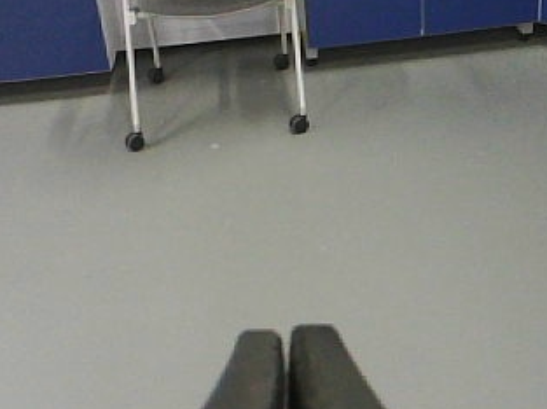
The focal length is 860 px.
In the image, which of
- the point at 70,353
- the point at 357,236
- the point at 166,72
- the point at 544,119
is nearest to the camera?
the point at 70,353

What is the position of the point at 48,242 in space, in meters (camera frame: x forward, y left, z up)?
(2.042, 0.530, -0.088)

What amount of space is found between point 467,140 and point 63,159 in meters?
1.107

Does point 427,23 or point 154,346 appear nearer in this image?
point 154,346

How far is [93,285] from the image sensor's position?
73.73 inches

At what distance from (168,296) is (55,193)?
1.956 feet

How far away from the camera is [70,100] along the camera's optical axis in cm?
276.8

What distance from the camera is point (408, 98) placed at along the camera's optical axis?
2.541 meters

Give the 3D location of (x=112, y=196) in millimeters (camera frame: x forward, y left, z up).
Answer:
(2198, 409, 21)

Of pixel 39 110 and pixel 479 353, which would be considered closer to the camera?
pixel 479 353

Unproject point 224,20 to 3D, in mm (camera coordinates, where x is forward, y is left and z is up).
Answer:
(3025, 174, 652)

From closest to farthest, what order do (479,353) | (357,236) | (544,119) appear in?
1. (479,353)
2. (357,236)
3. (544,119)

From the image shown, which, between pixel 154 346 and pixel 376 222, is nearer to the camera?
pixel 154 346

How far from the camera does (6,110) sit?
2.749 meters

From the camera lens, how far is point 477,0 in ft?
8.946

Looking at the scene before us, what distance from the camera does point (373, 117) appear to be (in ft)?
8.058

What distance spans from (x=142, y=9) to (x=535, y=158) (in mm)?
1107

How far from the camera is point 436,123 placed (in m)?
2.385

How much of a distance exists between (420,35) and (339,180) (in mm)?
840

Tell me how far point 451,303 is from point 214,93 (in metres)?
1.271

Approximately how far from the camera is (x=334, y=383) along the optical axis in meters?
0.099

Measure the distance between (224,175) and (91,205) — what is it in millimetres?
343

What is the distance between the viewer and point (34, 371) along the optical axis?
165.0 cm
